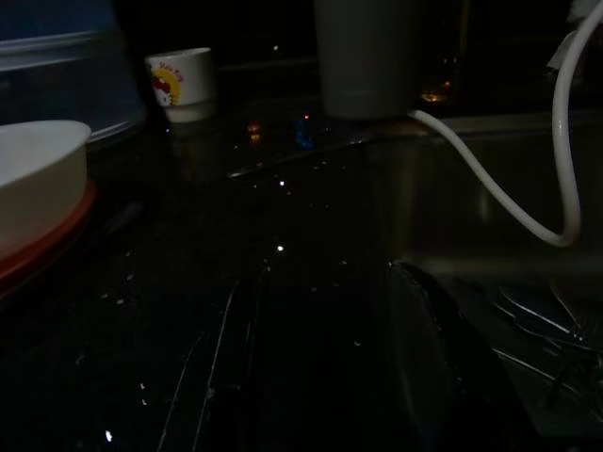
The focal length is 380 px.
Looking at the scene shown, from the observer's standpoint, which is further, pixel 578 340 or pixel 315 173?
pixel 578 340

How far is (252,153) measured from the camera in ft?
1.198

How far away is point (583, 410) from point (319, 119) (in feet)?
1.277

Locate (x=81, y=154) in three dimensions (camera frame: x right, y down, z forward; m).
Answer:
(-0.130, -0.039, 0.226)

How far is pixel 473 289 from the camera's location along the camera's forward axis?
0.477 metres

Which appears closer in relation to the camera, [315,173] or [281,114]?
[315,173]

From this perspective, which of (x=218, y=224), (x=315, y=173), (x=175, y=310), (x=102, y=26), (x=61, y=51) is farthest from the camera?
(x=102, y=26)

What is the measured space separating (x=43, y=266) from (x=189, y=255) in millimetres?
79

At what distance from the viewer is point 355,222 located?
0.765ft

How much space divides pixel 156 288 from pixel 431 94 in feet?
1.324

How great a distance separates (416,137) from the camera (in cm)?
44.1

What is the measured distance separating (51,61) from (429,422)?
1.491 feet

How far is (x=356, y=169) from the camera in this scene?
31.2cm

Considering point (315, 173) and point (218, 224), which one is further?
point (315, 173)

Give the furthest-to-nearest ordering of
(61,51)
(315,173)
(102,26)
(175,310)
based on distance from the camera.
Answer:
(102,26)
(61,51)
(315,173)
(175,310)

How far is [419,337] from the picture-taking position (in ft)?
0.259

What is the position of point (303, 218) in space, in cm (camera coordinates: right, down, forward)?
(0.2, -0.1, 24.3)

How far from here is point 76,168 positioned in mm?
222

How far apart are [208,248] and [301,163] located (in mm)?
141

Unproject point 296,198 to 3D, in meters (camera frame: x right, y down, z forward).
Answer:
(-0.003, -0.016, 0.271)

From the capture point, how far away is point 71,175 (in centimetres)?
21.9

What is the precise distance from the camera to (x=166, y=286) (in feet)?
0.628

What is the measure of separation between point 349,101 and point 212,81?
0.187 m
